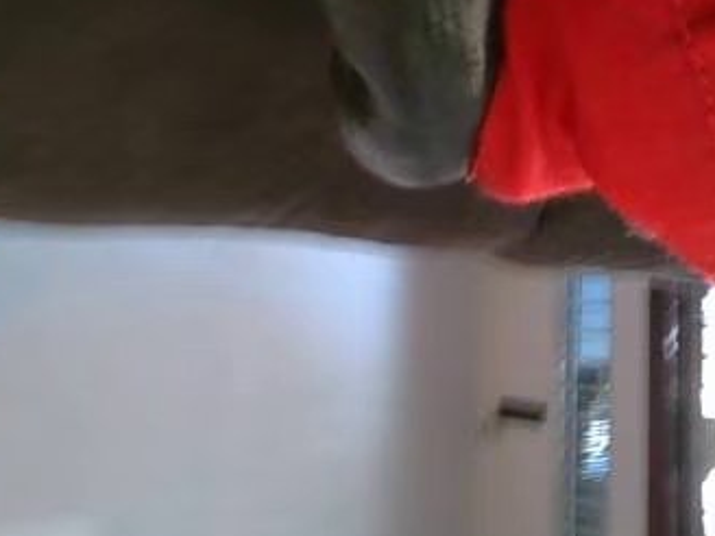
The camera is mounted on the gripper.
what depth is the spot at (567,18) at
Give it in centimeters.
Around 6.0 centimeters.

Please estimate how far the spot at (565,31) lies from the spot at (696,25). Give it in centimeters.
Around 0.9 centimeters.

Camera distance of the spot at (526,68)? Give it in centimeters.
Around 6.8 centimeters.

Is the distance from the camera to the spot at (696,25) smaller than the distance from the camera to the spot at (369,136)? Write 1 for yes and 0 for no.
1

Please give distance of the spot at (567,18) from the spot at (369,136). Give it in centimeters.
Around 2.9 centimeters.

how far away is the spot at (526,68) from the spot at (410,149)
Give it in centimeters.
Around 1.6 centimeters.

